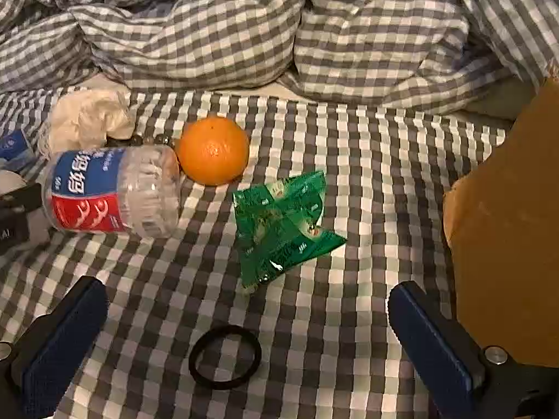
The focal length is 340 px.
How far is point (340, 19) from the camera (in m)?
0.290
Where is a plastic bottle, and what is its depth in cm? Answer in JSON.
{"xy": [113, 193], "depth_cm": 19.5}
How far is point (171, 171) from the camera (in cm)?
22.5
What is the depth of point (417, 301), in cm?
9.2
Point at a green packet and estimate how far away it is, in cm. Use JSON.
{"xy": [286, 226], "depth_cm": 19.8}
